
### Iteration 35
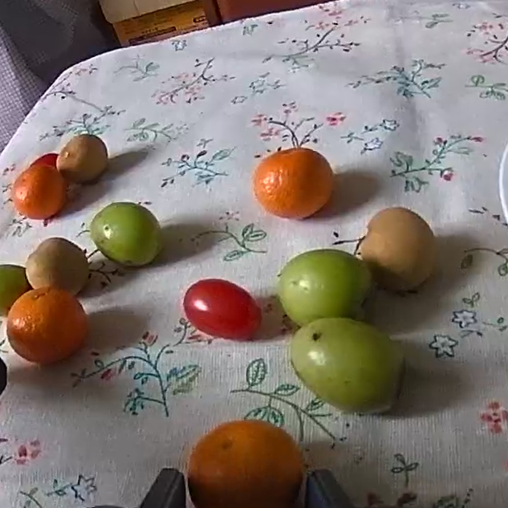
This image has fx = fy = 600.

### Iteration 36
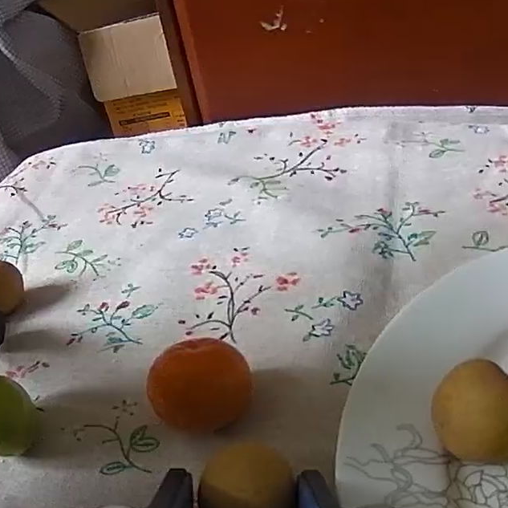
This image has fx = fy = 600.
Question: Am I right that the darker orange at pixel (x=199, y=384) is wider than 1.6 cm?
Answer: yes

